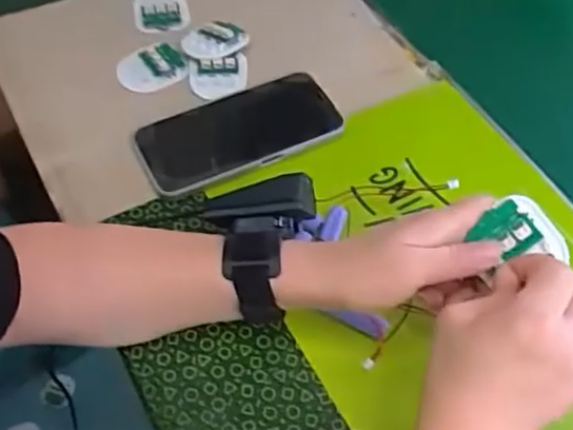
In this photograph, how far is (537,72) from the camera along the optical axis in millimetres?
1038

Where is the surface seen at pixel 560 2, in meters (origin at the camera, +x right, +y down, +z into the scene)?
(0.379, -0.293, 0.946)

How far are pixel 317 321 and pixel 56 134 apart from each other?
0.827ft

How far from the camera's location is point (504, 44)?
107.0 cm

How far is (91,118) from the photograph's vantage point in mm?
538

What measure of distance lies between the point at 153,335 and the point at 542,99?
0.84 metres

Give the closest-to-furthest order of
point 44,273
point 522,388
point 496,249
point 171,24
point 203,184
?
1. point 522,388
2. point 496,249
3. point 44,273
4. point 203,184
5. point 171,24

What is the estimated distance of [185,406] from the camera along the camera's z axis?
41.8cm

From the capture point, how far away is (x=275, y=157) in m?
0.52

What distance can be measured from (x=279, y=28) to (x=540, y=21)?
48.9 centimetres

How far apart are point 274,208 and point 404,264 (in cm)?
9.5

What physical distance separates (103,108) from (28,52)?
0.324 feet

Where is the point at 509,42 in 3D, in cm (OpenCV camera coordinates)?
(34.4, -26.6, 105.6)

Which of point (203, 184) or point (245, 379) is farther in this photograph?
point (203, 184)

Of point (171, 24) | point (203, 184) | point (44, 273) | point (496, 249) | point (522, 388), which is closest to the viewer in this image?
point (522, 388)

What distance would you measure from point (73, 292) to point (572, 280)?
0.942 ft

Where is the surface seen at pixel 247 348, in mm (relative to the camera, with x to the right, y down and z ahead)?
(-26, 87, 442)

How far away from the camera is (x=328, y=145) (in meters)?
0.53

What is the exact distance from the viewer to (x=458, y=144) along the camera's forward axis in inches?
21.35

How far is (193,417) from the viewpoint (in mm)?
415

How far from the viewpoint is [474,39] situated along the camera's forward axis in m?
1.12

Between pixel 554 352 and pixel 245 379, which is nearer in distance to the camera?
pixel 554 352

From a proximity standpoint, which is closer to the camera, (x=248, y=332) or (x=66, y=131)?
(x=248, y=332)
